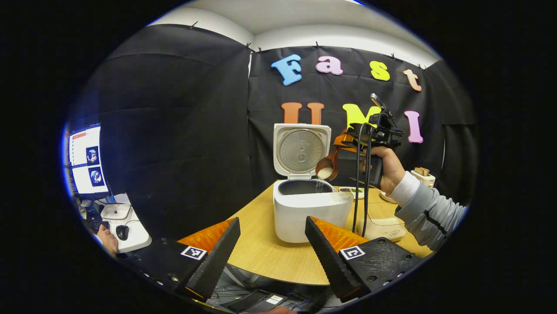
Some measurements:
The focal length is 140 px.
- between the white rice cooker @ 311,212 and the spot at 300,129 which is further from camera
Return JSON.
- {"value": "spot at 300,129"}
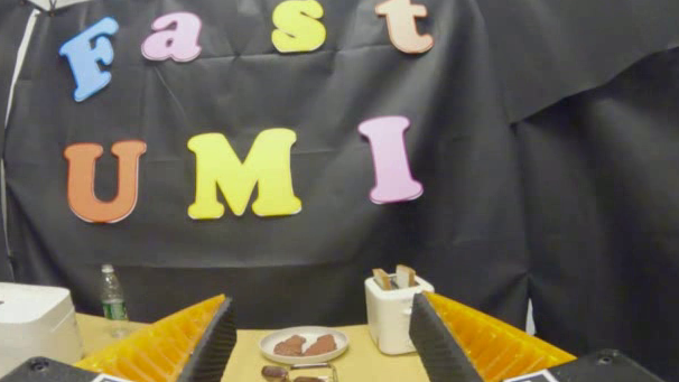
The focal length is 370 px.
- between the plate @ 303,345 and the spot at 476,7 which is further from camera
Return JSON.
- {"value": "spot at 476,7"}
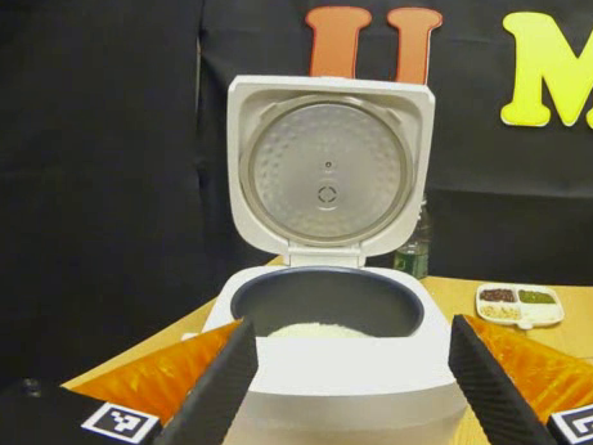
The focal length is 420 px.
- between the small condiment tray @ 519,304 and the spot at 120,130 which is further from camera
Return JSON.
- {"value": "spot at 120,130"}
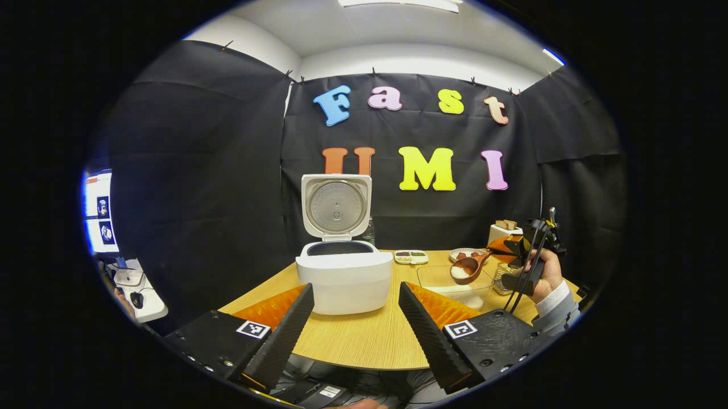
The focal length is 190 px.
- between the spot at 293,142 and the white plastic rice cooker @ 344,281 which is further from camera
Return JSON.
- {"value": "spot at 293,142"}
